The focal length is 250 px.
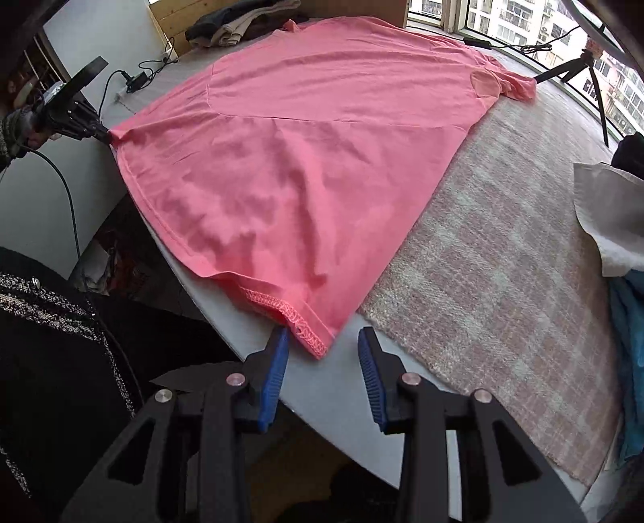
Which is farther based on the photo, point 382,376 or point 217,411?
point 382,376

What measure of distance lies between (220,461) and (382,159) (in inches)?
7.56

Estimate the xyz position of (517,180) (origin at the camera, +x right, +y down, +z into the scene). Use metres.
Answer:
(0.169, -0.076, 0.157)

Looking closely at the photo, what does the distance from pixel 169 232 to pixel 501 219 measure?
25.8 centimetres

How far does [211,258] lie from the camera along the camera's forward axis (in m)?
0.158

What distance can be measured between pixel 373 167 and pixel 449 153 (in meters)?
0.069

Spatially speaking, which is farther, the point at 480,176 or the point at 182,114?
the point at 182,114

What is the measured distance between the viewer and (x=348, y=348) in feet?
0.428

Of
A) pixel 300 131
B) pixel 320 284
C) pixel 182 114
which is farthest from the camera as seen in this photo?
pixel 182 114

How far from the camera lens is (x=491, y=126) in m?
0.183

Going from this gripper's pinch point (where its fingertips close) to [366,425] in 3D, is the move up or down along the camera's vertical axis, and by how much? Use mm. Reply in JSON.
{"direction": "down", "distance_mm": 49}

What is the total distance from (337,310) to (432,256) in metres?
0.067

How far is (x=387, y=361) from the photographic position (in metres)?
0.092

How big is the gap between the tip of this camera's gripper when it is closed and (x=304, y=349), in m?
0.015

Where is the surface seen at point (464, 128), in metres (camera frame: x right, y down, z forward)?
(0.130, -0.128, 0.175)

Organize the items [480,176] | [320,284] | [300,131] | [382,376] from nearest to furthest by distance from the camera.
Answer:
[382,376]
[320,284]
[480,176]
[300,131]

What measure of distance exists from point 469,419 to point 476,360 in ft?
0.223

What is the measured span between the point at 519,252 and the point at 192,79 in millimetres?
506

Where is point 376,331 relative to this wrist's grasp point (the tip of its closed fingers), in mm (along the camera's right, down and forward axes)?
(28, -1, 2)

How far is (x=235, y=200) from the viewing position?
172 mm

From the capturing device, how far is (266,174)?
17.6 centimetres

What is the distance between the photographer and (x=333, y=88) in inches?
8.35

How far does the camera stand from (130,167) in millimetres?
223

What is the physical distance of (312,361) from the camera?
0.427ft

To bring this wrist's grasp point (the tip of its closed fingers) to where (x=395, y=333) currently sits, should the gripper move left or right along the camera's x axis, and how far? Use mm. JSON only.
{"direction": "right", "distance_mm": 38}

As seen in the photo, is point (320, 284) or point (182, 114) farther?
point (182, 114)

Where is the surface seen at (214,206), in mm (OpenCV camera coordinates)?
(-83, -47, 172)
